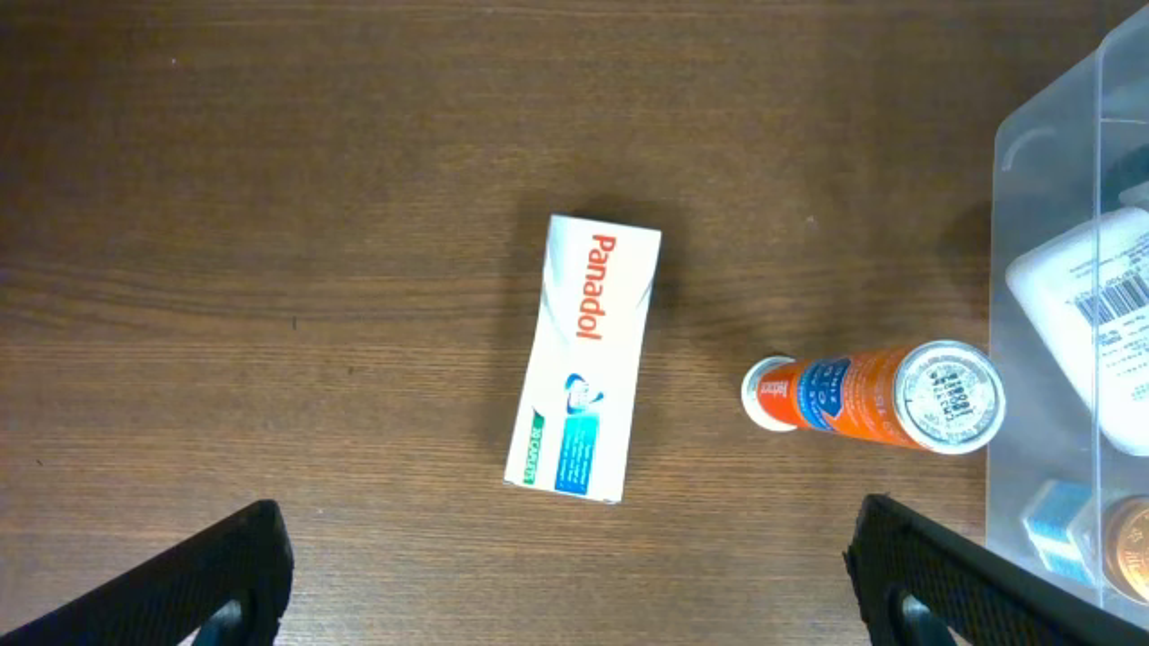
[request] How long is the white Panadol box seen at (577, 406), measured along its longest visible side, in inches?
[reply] 4.7
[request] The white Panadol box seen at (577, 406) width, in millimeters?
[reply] 47
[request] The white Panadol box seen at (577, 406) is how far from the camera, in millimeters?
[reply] 251
